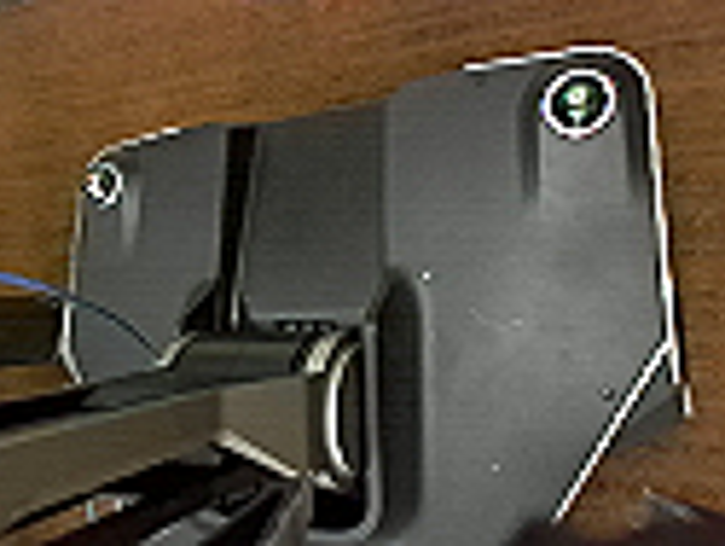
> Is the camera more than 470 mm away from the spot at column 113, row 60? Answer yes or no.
yes
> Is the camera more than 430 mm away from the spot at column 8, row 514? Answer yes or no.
no
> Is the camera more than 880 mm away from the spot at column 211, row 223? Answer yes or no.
no
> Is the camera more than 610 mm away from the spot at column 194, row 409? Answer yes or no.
no
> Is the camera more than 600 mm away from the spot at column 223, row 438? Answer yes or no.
no
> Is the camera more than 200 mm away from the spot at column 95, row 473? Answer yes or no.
yes
